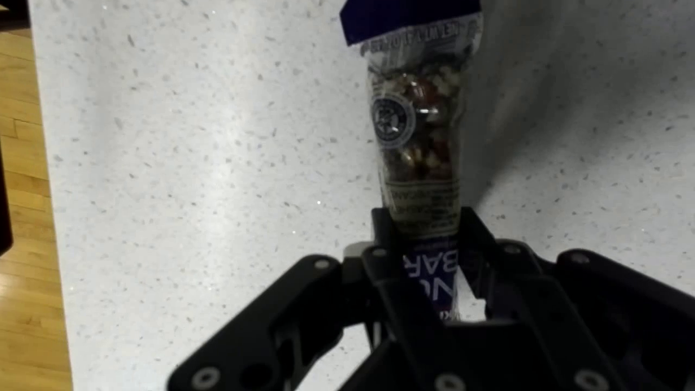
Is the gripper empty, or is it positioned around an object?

Positioned around an object

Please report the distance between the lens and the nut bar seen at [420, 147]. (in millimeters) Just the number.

141

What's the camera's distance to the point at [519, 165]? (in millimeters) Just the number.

183

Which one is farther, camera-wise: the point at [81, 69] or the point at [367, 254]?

point at [81, 69]

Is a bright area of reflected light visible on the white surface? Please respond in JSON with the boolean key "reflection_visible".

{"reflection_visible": true}

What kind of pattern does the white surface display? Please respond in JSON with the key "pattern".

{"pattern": "speckled"}

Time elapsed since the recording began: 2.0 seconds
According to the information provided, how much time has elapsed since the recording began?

2.0 seconds

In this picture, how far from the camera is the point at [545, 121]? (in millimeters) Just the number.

173

